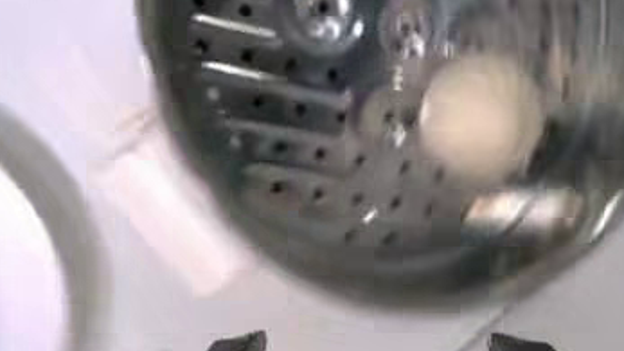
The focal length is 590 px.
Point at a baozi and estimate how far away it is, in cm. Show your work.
Pixel: (481, 114)
Opposite edges: (446, 167), (517, 67)
Size in the image = √((517 - 446)² + (167 - 67)²) = 123 px
Actual size ≈ 6.8 cm
Depth = focal length · actual size / size in the image = 590 · 6.8 / 123 = 32.6 cm
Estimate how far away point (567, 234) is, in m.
0.319
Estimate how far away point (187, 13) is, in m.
0.308
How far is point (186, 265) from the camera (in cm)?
28.5
